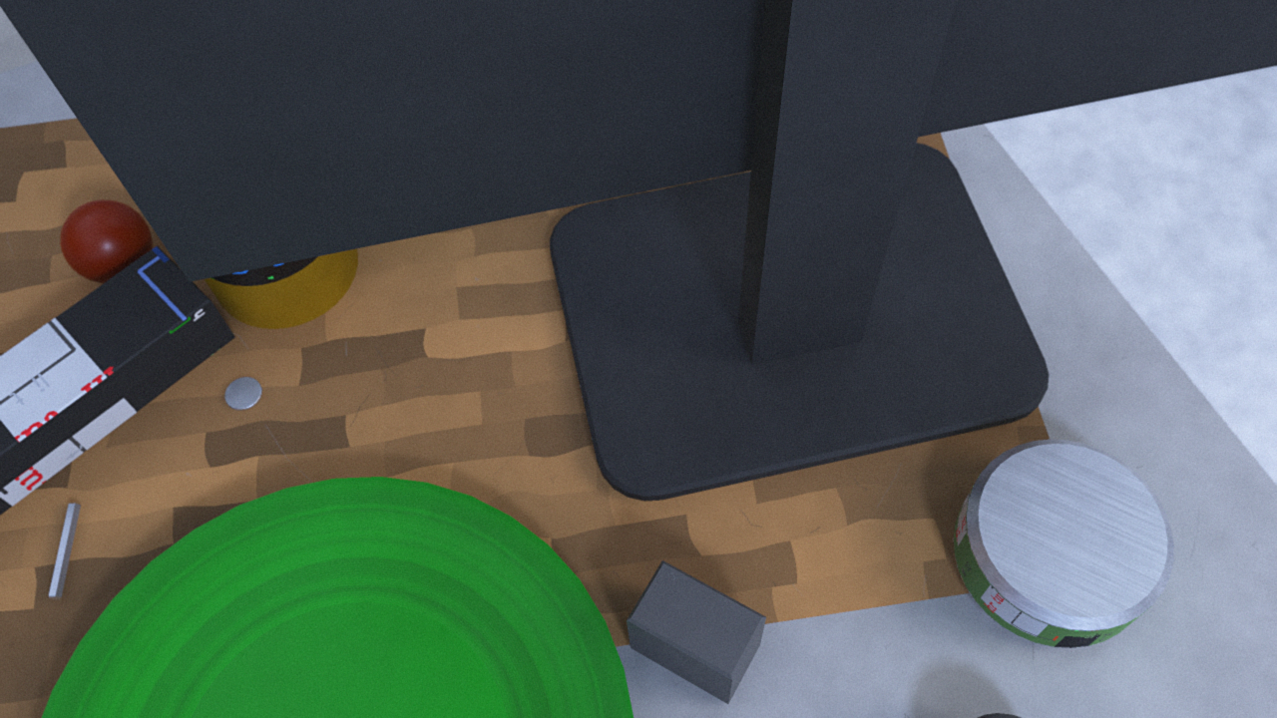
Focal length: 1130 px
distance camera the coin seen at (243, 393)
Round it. 56 centimetres
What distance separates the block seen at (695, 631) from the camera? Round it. 45 centimetres
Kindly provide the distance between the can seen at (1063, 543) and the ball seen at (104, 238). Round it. 47 centimetres
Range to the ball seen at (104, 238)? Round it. 56 centimetres
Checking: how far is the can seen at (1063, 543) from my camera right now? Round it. 47 centimetres
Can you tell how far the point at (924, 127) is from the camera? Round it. 46 centimetres
